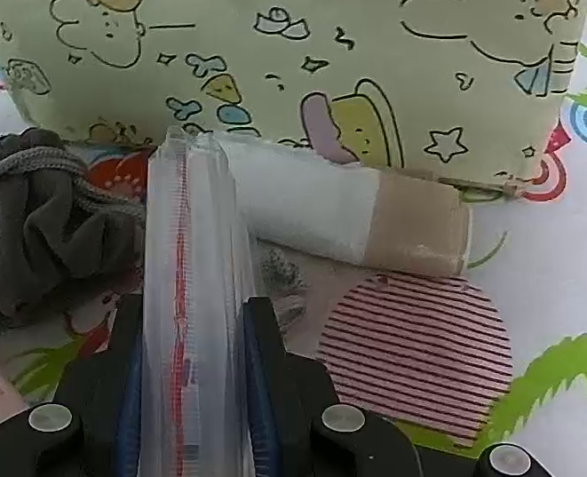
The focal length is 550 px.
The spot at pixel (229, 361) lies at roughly four inches from the camera.
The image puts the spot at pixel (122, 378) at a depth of three inches.
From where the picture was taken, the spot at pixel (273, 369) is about four inches away.
